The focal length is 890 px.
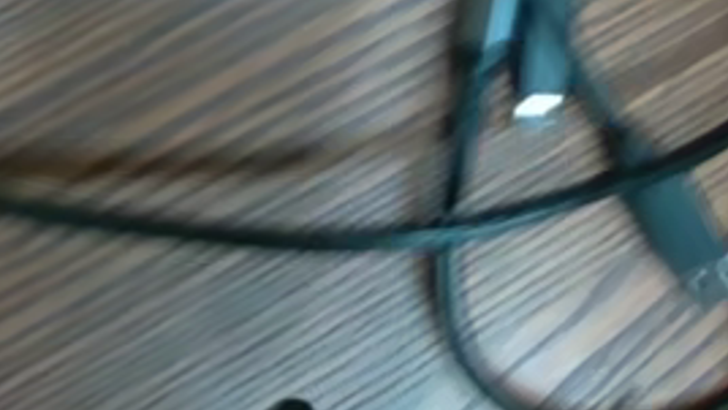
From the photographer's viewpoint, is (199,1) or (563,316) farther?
(563,316)

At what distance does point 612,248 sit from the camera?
18.8 cm

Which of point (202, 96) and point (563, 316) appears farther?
point (563, 316)

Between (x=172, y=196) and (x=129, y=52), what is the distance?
27mm

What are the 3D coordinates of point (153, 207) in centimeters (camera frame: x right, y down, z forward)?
(-3.8, 0.0, 16.7)

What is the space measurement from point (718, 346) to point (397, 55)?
10.3 centimetres

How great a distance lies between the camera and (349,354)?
0.598ft

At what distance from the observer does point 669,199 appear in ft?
0.594

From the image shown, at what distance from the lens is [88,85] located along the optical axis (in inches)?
6.28

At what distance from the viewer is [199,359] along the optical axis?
0.579 feet

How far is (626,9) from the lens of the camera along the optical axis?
0.572 feet

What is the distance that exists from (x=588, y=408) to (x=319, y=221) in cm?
7.6

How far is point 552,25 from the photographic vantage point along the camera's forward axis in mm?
161

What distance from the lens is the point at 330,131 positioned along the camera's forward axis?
0.170 meters

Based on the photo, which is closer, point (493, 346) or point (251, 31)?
point (251, 31)

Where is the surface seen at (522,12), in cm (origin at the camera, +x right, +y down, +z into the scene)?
(3.0, -3.7, 16.3)

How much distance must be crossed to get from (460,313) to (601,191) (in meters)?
0.039

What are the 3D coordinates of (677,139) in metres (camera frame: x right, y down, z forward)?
(0.068, -0.014, 0.184)

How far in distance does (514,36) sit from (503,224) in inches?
1.48

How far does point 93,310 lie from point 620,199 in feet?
0.350

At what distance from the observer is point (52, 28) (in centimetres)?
15.6
